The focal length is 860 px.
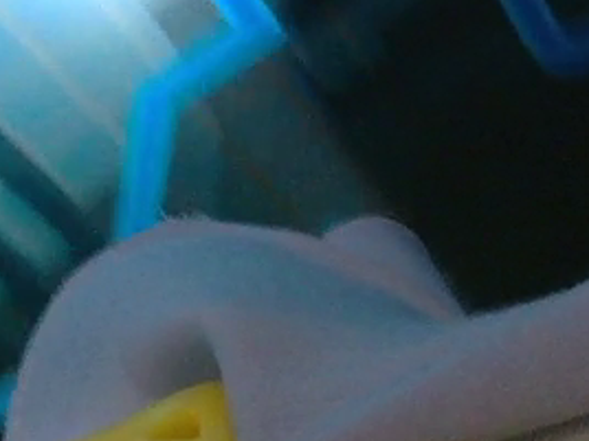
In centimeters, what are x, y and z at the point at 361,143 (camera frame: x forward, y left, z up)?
(41.7, -3.2, 3.8)

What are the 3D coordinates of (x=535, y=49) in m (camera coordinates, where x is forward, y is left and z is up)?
(0.399, -0.111, 0.080)

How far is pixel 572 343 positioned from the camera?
0.07 m

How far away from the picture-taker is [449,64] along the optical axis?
1.303 ft

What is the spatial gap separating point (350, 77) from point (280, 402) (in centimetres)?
32.4

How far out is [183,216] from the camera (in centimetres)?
42.7

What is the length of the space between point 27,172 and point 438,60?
19.9cm

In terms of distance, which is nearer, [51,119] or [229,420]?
[229,420]

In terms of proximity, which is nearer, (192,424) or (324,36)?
(192,424)

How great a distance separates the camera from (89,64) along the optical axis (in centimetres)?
36.8

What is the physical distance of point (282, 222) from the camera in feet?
1.44

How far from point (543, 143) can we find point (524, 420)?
0.38 meters

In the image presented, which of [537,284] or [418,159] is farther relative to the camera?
[537,284]

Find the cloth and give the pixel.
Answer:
(414, 349)

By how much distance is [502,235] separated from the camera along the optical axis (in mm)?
467

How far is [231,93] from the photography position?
15.31 inches

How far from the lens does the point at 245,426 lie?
8.1cm

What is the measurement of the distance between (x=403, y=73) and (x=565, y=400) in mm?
339
